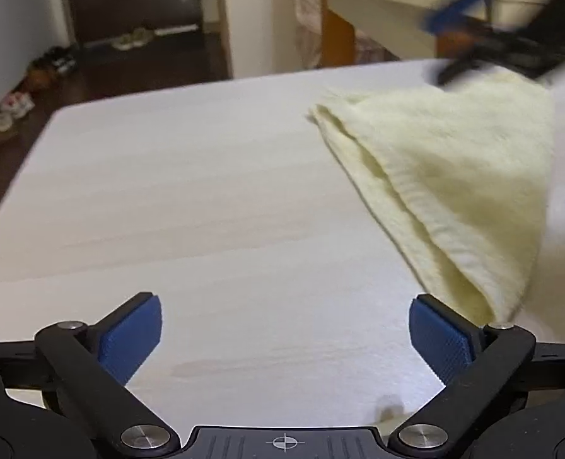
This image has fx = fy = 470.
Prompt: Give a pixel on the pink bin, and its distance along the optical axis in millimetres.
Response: I'd need a view that shows the pink bin, and this one doesn't.

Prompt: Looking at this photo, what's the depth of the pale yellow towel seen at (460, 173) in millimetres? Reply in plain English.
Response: About 291 mm from the camera.

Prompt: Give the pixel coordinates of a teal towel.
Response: I don't see the teal towel anywhere in the frame.

